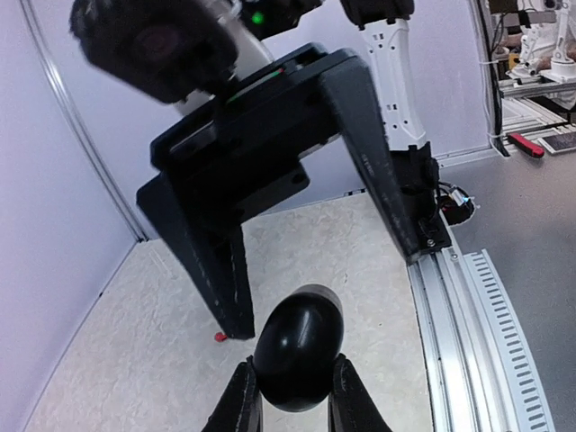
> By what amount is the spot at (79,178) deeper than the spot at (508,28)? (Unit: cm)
My estimate is 26.3 cm.
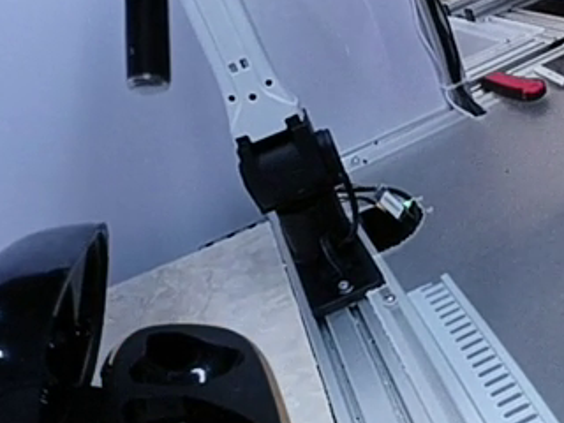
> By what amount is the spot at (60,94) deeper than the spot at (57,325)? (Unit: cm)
My estimate is 64.4 cm.
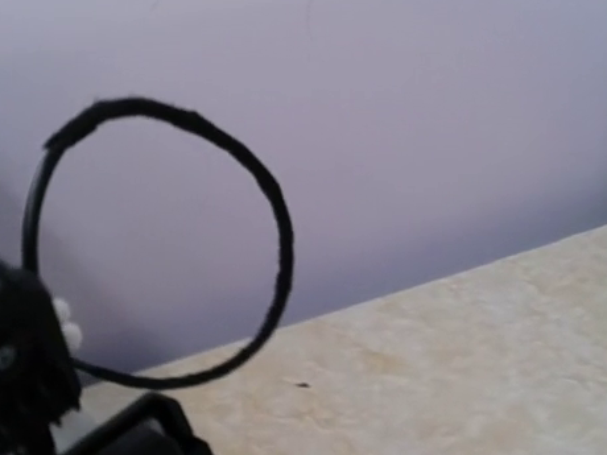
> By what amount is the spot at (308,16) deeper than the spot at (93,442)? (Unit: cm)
My estimate is 38.4 cm.
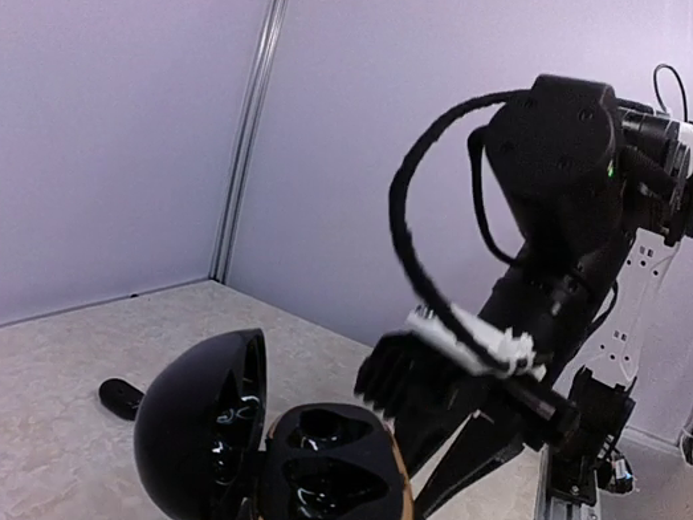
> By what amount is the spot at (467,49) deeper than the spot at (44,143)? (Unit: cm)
My estimate is 21.5 cm.
